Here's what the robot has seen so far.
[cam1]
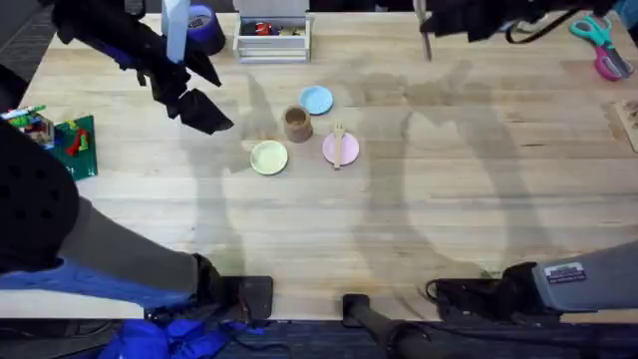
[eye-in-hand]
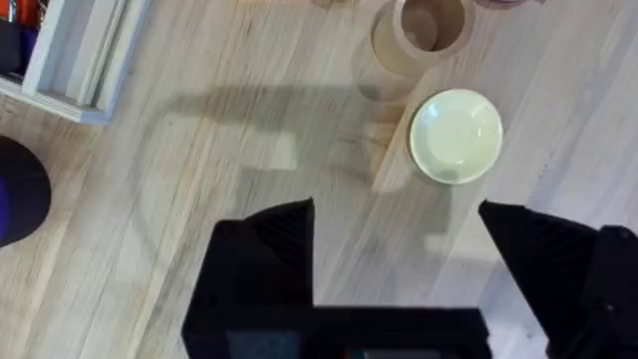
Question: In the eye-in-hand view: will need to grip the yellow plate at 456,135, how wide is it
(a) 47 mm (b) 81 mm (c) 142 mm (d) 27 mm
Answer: b

